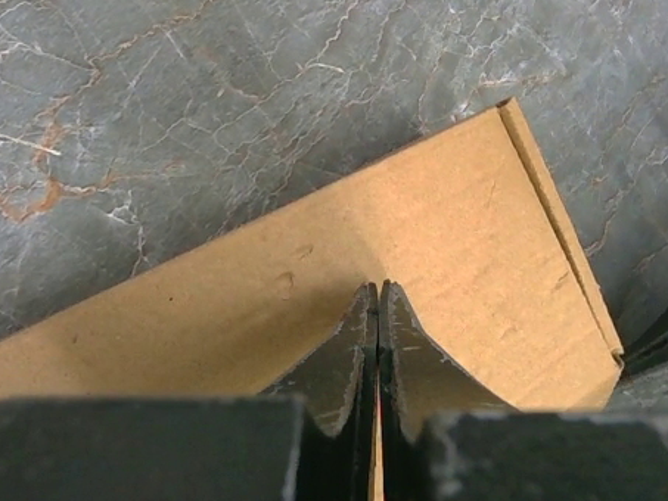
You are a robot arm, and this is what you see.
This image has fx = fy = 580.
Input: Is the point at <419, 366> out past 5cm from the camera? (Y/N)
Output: Y
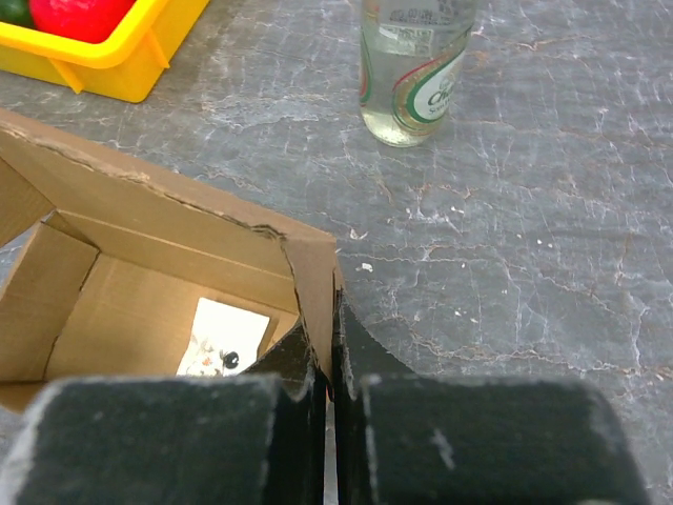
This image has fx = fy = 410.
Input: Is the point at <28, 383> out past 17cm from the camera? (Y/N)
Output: Y
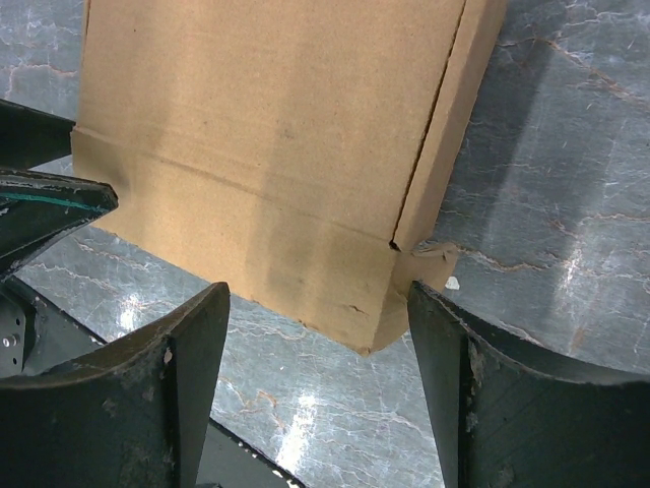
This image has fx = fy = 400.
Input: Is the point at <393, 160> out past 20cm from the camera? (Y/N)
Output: N
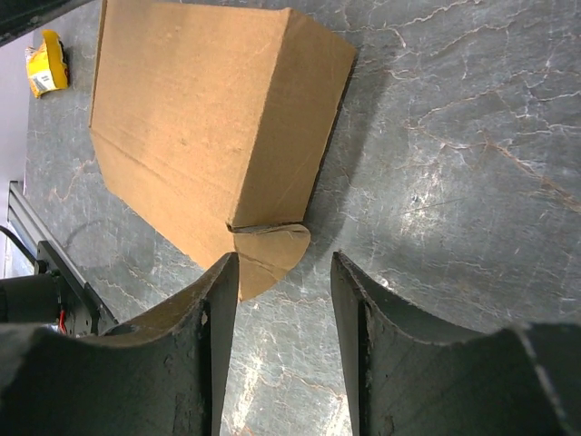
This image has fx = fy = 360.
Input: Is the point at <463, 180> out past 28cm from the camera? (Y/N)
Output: N
